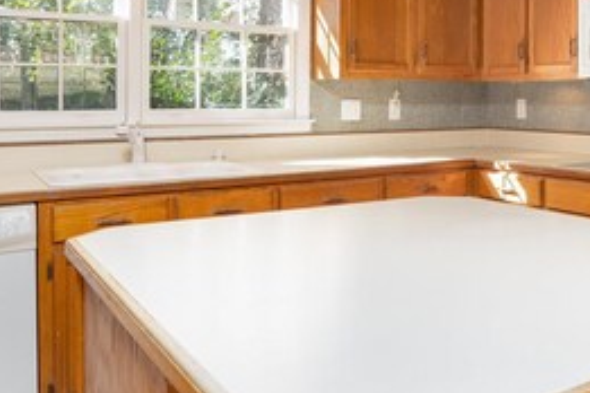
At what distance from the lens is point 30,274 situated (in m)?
2.80

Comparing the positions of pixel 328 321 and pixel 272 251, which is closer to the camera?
pixel 328 321

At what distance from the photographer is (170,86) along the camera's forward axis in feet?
12.1

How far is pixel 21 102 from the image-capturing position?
135 inches

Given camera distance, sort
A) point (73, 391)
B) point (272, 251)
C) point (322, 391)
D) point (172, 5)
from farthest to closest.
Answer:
1. point (172, 5)
2. point (73, 391)
3. point (272, 251)
4. point (322, 391)

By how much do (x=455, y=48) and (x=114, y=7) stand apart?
179cm

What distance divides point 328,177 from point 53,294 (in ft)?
3.71

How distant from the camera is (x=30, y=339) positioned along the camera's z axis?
2839mm

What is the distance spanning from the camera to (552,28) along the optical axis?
350 cm

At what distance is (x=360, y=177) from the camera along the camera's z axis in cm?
335

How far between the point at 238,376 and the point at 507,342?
334 mm

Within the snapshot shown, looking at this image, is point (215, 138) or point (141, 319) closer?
point (141, 319)

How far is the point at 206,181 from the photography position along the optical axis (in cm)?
301

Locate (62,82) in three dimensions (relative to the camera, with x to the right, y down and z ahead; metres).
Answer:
(-1.00, -0.53, 3.47)

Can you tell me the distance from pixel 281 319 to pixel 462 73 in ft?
10.5

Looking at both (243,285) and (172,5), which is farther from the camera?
(172,5)

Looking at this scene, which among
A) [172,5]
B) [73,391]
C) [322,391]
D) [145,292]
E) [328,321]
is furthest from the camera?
[172,5]

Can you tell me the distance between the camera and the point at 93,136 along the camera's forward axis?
3.46 m

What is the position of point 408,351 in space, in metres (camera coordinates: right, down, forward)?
(0.14, 0.19, 0.92)

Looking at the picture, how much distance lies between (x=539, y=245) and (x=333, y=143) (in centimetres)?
258

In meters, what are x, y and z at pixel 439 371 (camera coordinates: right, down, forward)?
(0.17, 0.20, 0.85)

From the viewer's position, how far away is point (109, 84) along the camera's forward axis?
3.55 metres

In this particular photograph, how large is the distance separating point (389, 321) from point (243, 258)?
50 cm
